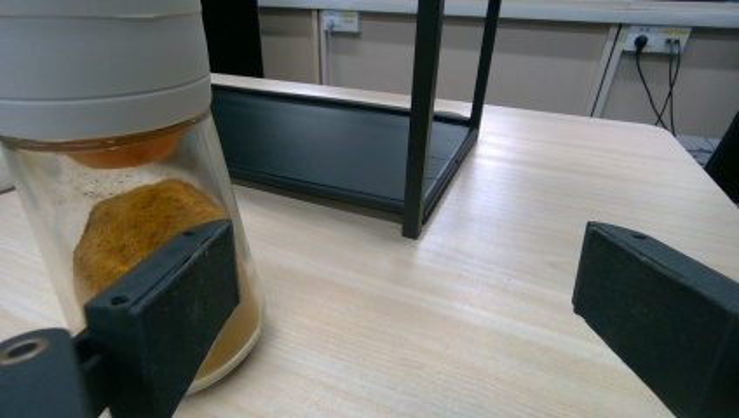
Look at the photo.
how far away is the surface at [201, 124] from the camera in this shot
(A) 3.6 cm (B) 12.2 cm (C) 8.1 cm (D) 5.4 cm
B

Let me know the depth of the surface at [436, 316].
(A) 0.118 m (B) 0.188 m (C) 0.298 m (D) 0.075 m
B

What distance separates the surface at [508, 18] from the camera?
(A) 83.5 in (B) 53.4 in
B

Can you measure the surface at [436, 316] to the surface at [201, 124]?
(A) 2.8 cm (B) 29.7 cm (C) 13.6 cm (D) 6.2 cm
C

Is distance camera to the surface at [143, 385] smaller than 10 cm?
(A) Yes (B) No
A

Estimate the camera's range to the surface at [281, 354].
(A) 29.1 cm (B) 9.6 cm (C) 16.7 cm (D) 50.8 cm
C

